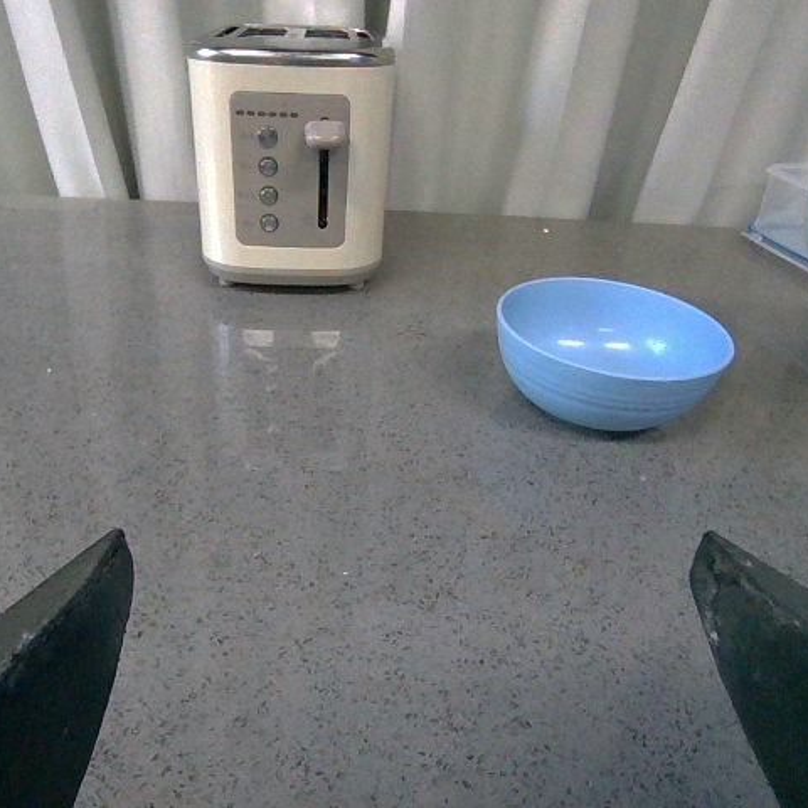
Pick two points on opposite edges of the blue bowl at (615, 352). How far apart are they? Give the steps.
True span ≈ 12.1 cm
Opposite edges: (498, 336), (720, 376)
Span in pixels = sqrt((720 - 498)^2 + (376 - 336)^2) = 226 px
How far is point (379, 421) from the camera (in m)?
0.41
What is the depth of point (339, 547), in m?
0.31
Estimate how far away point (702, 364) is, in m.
0.40
